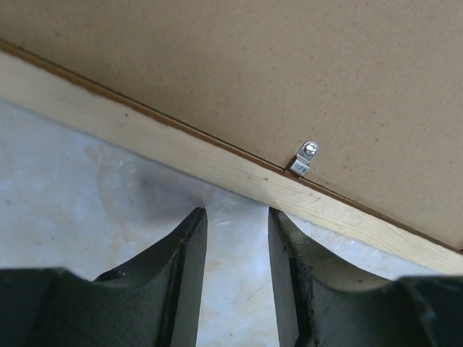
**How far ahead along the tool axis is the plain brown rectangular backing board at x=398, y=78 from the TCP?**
About 38 millimetres

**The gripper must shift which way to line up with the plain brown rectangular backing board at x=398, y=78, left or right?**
Right

